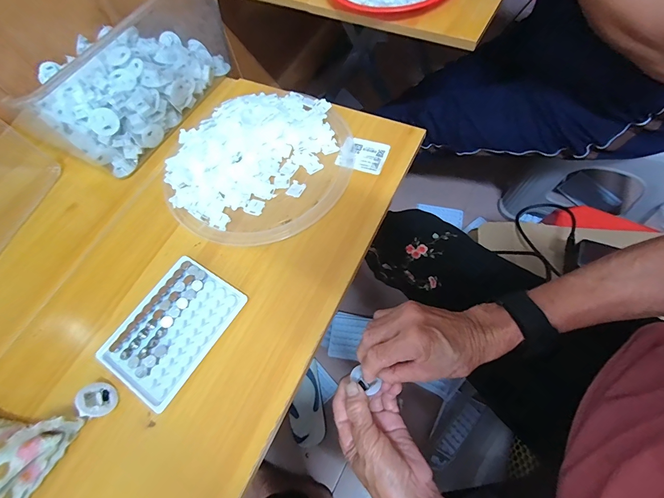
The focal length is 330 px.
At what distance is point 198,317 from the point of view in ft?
1.118

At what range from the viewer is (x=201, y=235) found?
377 millimetres

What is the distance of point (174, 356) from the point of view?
0.325 metres

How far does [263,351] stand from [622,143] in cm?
64.0

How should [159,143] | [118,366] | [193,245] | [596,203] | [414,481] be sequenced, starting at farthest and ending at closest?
[596,203] → [159,143] → [193,245] → [118,366] → [414,481]

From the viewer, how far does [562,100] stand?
1.771ft

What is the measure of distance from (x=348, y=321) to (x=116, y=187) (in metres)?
0.521

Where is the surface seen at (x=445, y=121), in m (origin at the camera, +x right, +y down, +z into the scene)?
(0.221, -0.249, 0.646)

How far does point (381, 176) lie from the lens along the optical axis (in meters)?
0.402

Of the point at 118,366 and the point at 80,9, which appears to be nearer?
the point at 118,366

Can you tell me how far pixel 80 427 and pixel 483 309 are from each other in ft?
1.299

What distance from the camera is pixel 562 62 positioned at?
1.726ft

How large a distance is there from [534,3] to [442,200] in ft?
1.457

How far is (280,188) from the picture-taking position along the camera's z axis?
40.1cm

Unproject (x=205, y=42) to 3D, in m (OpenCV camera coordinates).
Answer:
(-0.201, -0.327, 0.525)

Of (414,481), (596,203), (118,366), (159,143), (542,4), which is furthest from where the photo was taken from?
(596,203)

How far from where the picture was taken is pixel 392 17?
1.677ft

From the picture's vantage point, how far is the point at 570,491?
0.975 feet

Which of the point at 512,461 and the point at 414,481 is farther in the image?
the point at 512,461

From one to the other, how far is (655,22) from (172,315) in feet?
2.063

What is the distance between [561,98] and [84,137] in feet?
2.283

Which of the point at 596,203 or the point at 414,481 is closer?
the point at 414,481

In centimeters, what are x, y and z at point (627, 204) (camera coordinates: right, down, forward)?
(74.1, -11.2, 82.9)
